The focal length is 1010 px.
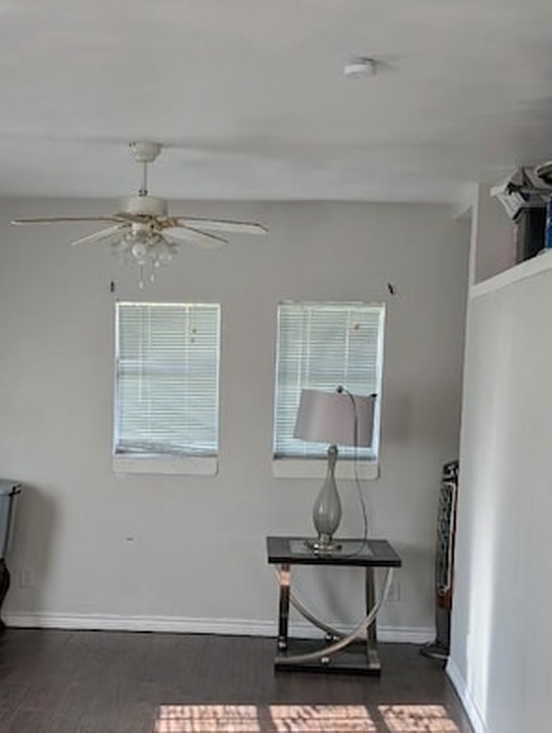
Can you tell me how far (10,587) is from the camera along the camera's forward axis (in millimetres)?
5883

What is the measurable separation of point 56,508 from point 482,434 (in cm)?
263

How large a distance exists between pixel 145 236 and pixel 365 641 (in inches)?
108

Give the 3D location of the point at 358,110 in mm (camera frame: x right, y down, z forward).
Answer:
(279, -878, 3664)

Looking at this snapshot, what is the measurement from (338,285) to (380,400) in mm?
705

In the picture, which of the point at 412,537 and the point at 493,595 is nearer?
the point at 493,595

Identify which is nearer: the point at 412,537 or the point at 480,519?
the point at 480,519

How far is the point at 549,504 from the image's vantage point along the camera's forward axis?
3.36 m

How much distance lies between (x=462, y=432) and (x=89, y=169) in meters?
2.28

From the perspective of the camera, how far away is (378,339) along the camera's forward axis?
5.95 meters

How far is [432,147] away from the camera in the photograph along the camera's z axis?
4300mm

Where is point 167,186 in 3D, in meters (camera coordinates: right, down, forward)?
(-0.57, -0.93, 5.40)

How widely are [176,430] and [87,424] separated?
53cm

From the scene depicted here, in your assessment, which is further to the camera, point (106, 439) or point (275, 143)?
point (106, 439)

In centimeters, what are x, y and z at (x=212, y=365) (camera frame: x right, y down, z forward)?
(-38, 0, 595)

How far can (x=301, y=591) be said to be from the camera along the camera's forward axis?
5.88 m

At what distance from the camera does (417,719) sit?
4.61 m

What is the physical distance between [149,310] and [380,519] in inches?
72.0

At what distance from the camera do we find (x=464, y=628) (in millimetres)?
4966

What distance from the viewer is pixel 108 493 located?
591 cm

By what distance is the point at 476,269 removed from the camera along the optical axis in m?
5.10
